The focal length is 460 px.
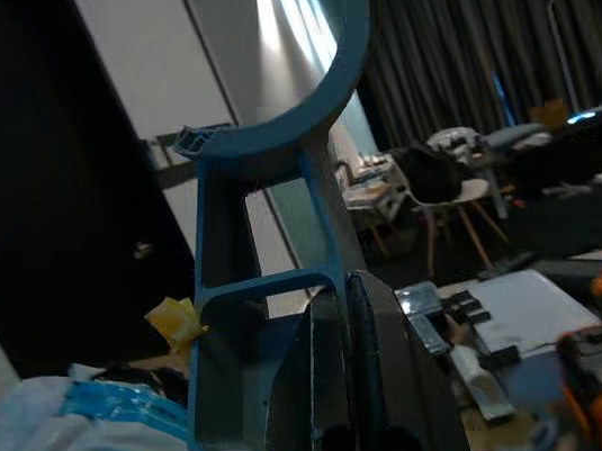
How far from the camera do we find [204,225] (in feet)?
0.41

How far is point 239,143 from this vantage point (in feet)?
0.38

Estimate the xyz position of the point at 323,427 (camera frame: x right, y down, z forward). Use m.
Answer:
(0.003, 0.029, 0.065)

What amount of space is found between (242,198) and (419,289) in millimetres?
508

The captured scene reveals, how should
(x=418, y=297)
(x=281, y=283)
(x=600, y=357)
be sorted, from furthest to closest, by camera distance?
1. (x=418, y=297)
2. (x=600, y=357)
3. (x=281, y=283)

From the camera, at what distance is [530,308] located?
44.0cm

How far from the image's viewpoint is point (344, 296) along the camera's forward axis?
99 millimetres

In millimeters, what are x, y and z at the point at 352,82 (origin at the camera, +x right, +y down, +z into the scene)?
(13, -37, 117)

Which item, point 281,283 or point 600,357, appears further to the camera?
point 600,357

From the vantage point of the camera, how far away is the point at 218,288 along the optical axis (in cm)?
11.5

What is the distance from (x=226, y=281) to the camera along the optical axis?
12.9cm

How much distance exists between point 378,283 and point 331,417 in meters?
0.04

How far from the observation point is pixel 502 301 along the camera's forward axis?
1.561ft

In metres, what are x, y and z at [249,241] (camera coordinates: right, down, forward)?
(-0.016, 0.005, 0.144)

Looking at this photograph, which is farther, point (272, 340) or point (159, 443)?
point (159, 443)

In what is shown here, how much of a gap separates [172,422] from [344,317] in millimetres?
424

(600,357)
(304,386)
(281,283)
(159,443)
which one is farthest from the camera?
(159,443)

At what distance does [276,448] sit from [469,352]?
1.444 ft

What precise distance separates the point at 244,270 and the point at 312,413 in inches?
2.96

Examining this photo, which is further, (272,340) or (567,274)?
(567,274)

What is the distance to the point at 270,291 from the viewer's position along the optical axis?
0.384ft

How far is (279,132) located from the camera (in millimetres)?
115
